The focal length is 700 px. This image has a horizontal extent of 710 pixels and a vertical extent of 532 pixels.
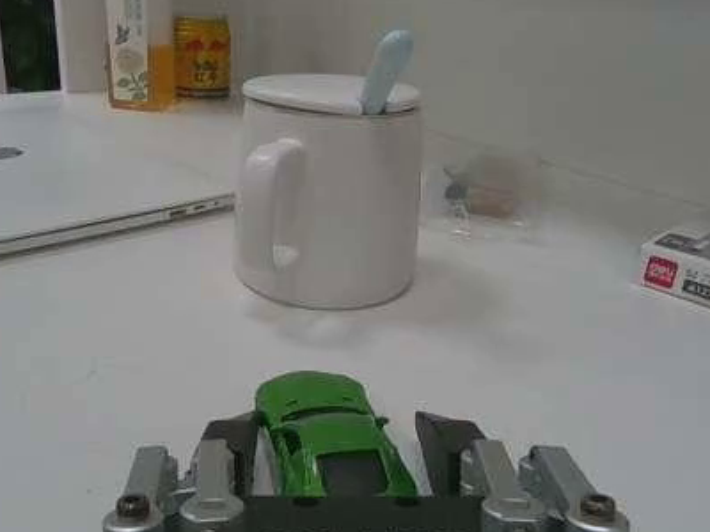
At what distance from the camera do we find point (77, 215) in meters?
0.39

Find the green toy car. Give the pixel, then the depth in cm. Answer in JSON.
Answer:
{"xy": [327, 433], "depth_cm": 19.2}

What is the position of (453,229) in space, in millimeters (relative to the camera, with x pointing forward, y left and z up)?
(433, -60, 22)

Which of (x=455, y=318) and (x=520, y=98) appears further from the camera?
(x=520, y=98)

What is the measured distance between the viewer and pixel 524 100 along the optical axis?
63.2 centimetres

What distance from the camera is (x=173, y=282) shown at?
0.34 m

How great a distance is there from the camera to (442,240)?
42.8 cm

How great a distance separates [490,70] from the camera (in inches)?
25.54

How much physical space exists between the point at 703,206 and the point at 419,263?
0.892 feet

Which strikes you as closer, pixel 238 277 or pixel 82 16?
pixel 238 277

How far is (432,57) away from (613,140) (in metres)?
0.20

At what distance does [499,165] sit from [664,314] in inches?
8.40

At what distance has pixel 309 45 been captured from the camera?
815mm

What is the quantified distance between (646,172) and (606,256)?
177mm

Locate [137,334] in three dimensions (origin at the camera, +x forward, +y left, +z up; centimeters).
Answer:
(28.9, 9.2, -2.9)

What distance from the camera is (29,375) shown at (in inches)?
9.98

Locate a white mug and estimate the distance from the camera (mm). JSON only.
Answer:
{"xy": [331, 192], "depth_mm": 307}

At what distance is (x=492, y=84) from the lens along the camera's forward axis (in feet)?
2.13

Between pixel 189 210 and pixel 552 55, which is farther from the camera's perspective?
pixel 552 55
